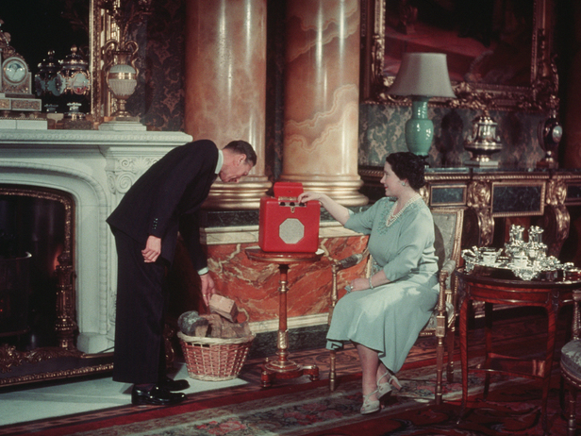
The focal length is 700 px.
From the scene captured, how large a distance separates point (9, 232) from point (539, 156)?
4.82m

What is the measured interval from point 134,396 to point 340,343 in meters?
1.05

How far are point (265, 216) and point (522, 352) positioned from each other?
79.5 inches

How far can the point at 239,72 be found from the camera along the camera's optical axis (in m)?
4.39

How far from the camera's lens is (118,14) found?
4.12 metres

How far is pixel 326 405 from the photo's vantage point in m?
3.45

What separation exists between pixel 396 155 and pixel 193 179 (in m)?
1.01

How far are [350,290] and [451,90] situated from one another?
6.67 feet

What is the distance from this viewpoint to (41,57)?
393 centimetres

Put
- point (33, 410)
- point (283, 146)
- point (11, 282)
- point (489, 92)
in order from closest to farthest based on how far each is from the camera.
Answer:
point (33, 410)
point (11, 282)
point (283, 146)
point (489, 92)

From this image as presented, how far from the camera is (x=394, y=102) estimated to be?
539cm

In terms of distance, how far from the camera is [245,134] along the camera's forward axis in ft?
14.6

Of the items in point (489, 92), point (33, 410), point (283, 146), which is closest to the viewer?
point (33, 410)

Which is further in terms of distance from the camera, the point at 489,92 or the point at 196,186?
the point at 489,92

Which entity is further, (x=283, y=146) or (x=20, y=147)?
(x=283, y=146)

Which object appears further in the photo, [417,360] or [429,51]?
[429,51]

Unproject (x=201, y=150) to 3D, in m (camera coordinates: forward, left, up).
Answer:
(3.37, 0.43, 0.33)

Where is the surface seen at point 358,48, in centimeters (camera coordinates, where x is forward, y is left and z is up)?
(484, -47, 117)

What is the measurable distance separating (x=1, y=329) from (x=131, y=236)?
119 cm

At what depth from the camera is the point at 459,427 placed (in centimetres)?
319

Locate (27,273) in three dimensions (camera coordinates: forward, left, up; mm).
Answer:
(4020, 1527, -321)

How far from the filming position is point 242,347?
3837 millimetres

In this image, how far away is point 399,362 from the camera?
3.37 m
